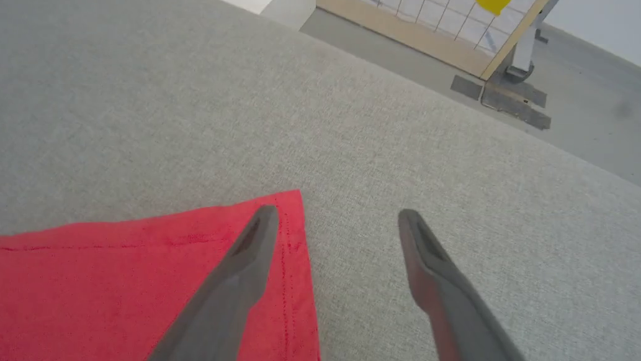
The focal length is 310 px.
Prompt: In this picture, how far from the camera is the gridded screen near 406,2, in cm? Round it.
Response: 68 cm

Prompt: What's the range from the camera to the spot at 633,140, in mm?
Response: 693 mm

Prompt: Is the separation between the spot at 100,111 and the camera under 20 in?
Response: yes

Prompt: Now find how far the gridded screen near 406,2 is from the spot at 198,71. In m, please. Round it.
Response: 0.60 m

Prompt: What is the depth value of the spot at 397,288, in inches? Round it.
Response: 8 in

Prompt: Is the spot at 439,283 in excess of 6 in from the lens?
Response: no

